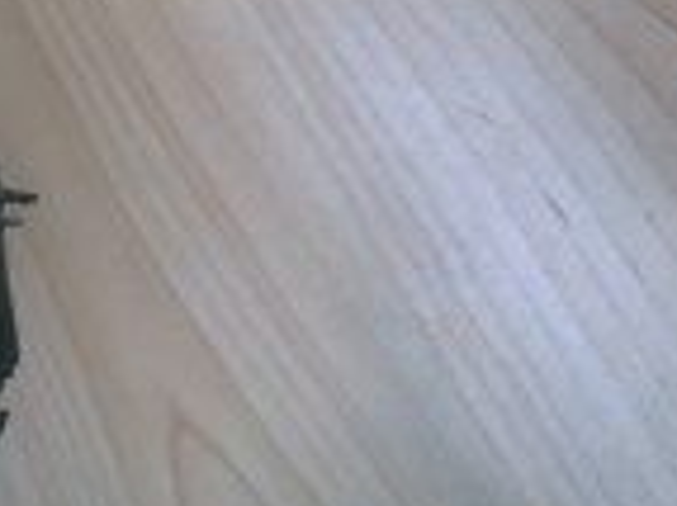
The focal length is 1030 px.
1. If I'm looking through this camera, how far away is the surface at <556, 120>, in m?
Looks like 0.205 m.
2. When you look at this photo, can you tell me which of the two, the surface at <665, 366> or the surface at <234, 44>, is positioned farther away from the camera that took it?
The surface at <234, 44>, it's more distant.
3. From the camera, how far is the surface at <385, 281>, in m?
I'd estimate 0.194 m.
